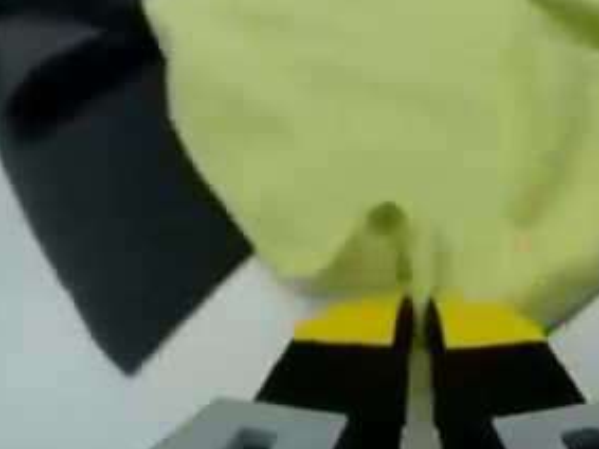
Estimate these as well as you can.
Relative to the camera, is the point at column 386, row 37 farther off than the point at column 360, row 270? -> Yes.
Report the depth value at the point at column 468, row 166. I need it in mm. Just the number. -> 152
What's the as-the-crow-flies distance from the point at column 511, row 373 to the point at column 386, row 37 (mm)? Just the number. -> 160
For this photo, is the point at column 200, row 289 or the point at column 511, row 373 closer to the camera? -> point at column 511, row 373
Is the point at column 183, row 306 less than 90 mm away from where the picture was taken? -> No.
